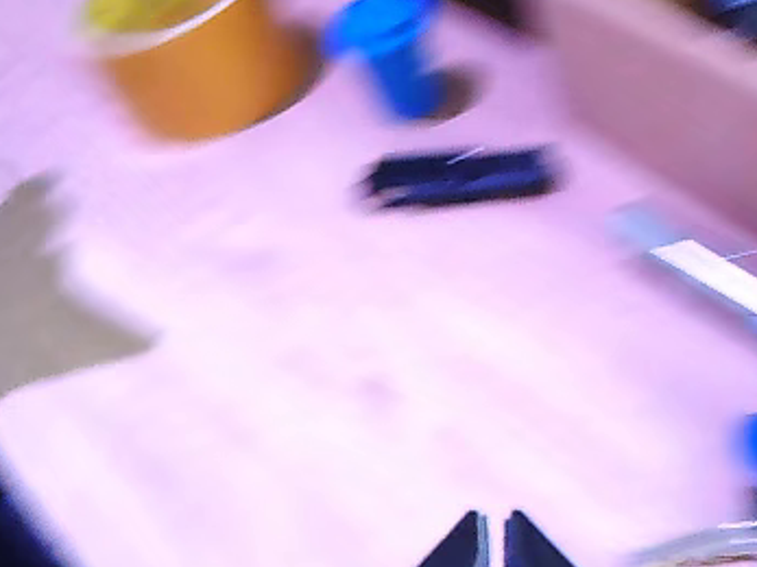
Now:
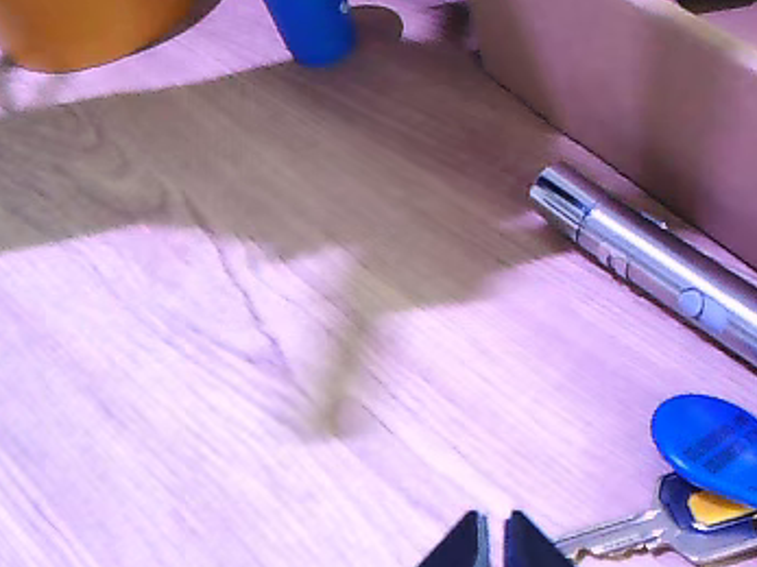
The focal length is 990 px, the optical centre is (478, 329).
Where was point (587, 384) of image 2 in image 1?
[679, 405]
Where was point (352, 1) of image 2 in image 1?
[447, 58]
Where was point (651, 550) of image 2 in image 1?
[749, 557]
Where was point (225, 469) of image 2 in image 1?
[343, 492]
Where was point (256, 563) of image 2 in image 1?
out of view
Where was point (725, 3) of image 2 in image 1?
out of view
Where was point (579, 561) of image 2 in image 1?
out of view
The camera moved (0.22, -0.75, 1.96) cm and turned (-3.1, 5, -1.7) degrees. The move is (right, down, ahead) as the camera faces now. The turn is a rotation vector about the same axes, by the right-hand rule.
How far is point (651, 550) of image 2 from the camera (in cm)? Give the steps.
In image 1: (749, 557)
Lens distortion: small
Corrected for the turn = (749, 557) rotated by (3.1, -5, 1.7) degrees = (650, 504)
Parallax in y = 504 - 550 = -46 px
Pixels from centre = 504 - 329 = 175 px
Depth = (focal length * move down - pixels from centre * move ahead) / parallax = (990 * (-0.75) - 175 * 1.96) / (-46) = (-742.5 - 343) / (-46) = -1085.5 / (-46) = 23.6 cm
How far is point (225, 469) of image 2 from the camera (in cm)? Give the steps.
In image 1: (343, 492)
Lens distortion: small
Corrected for the turn = (343, 492) rotated by (3.1, -5, 1.7) degrees = (251, 434)
Parallax in y = 434 - 469 = -35 px
Pixels from centre = 434 - 329 = 105 px
Depth = (focal length * move down - pixels from centre * move ahead) / parallax = (990 * (-0.75) - 105 * 1.96) / (-35) = (-742.5 - 205.8) / (-35) = -948.3 / (-35) = 27.1 cm
